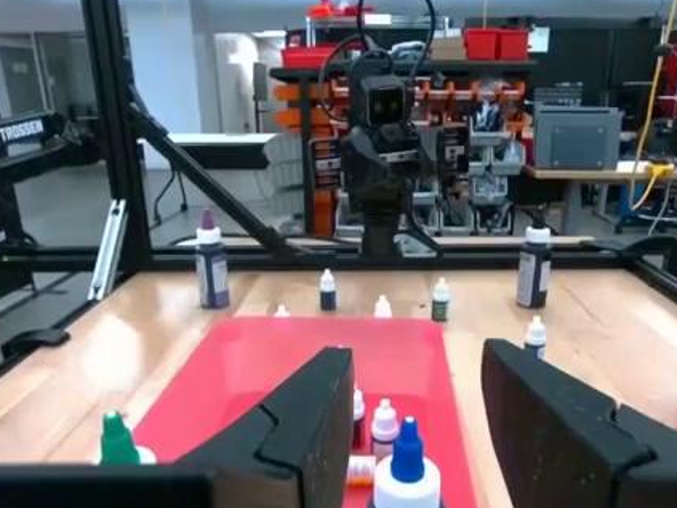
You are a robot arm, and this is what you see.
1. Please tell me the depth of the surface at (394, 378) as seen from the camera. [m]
0.44 m
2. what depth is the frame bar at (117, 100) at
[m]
0.69 m
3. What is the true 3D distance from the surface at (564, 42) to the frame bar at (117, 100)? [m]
3.24 m
